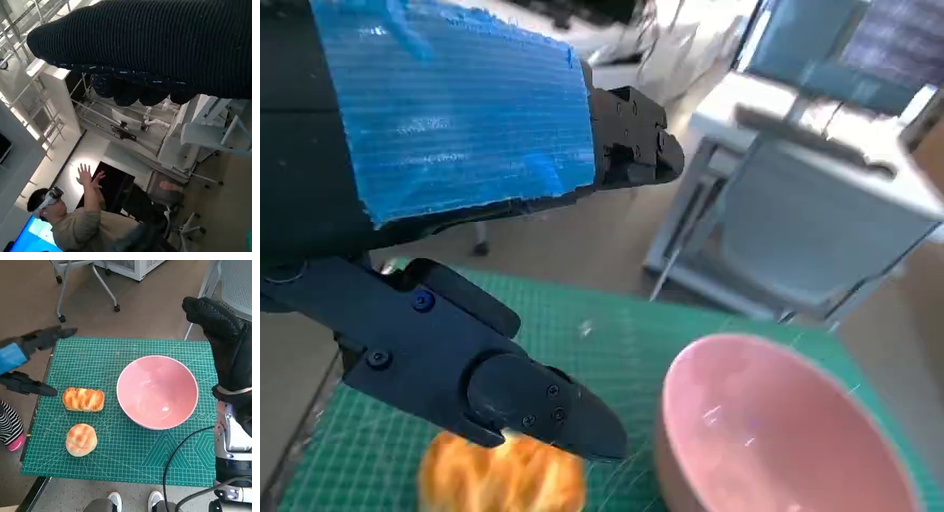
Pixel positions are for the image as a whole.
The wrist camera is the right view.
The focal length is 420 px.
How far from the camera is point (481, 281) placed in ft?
1.43

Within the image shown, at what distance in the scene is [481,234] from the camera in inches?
56.01

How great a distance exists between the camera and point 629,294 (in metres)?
1.48

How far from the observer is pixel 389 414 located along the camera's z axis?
297mm

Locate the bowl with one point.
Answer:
(772,438)

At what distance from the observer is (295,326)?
3.218ft

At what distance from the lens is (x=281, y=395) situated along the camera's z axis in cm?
84.7

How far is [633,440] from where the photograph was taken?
1.145 feet

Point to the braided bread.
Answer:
(499, 481)
